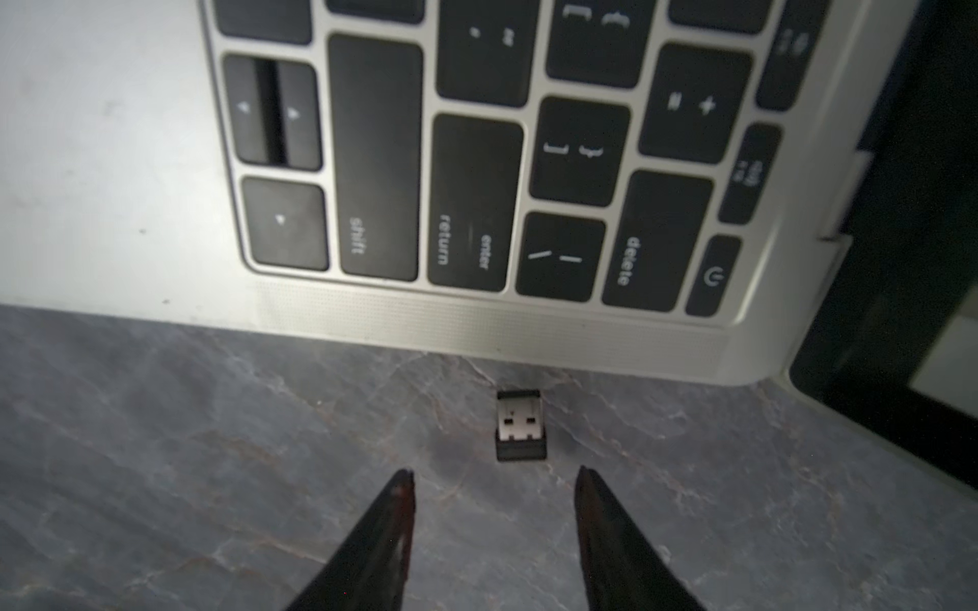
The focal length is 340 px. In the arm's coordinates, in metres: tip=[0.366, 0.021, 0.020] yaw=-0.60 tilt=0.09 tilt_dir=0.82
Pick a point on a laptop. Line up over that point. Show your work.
Laptop: at (562, 183)
Going straight down, the gripper lands at: (493, 466)
Gap right in the picture ≈ 0.013 m
Gap up in the picture ≈ 0.077 m
Picture right, in the arm's axes = (cos(yaw), sin(yaw)) = (cos(-0.60), sin(-0.60)) = (0.825, -0.565)
Picture up, in the arm's axes = (-sin(yaw), cos(yaw)) = (0.565, 0.825)
Move = gap right × picture right + gap up × picture up = 0.013 × (0.825, -0.565) + 0.077 × (0.565, 0.825) = (0.054, 0.056) m
Target = tip + move = (0.366, 0.021) + (0.054, 0.056) = (0.420, 0.077) m
Distance to move = √(0.054² + 0.056²) = 0.078 m
Lined up before moving (within 0.02 m)? 0.078 ≥ 0.02, so no
